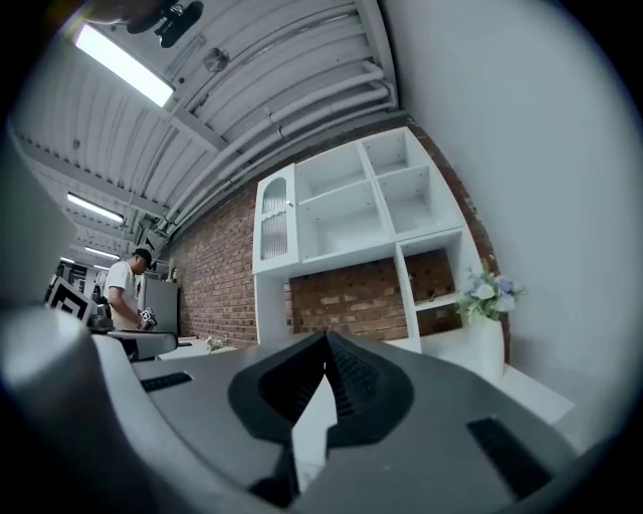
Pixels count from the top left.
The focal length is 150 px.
Is the surface at x=222, y=316 nearer the camera than the surface at x=328, y=285, or is it the reverse? Reply in plain English.
Checking the surface at x=222, y=316 against the surface at x=328, y=285, the one with less depth is the surface at x=328, y=285.
From the camera, how far is the surface at x=379, y=312? Reply in plain English.
The z-distance from the camera to the surface at x=379, y=312 is 0.760 m.
is the surface at x=356, y=207 more distant from the lens than the surface at x=229, y=192
Answer yes or no.
No
Determine whether the surface at x=355, y=330 is located at a distance greater than 0.4 m from the camera. Answer yes or no.
Yes
how far away is the surface at x=390, y=332 from the camera in this shot
Reply in plain English.
The estimated depth of the surface at x=390, y=332 from the camera is 0.711 m.
